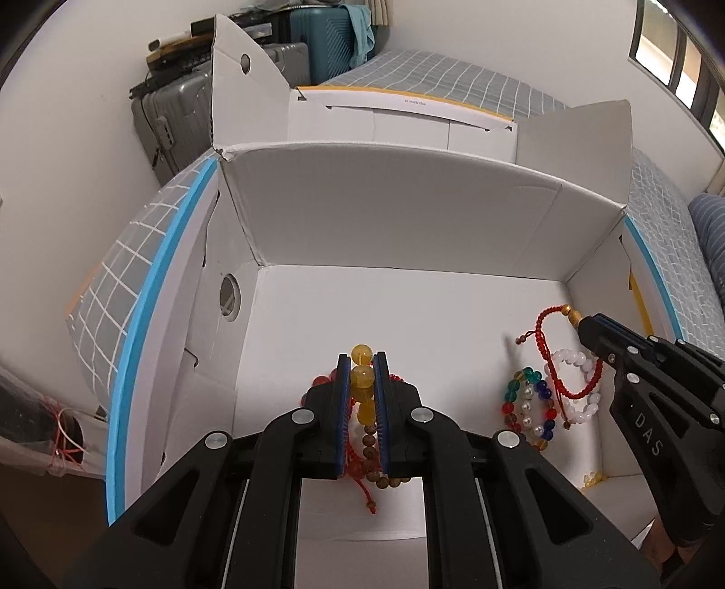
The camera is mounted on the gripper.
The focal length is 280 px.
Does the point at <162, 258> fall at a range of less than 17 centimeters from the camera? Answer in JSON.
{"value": true}

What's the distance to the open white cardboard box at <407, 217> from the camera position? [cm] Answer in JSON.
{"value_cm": 19.5}

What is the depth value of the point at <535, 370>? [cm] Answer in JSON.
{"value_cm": 20.4}

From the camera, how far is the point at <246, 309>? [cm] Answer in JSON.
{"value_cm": 21.3}

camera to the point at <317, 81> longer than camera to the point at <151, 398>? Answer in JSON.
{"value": true}

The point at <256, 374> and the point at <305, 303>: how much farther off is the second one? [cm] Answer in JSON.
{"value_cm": 3.1}

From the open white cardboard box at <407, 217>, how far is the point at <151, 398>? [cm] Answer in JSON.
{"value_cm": 19.2}

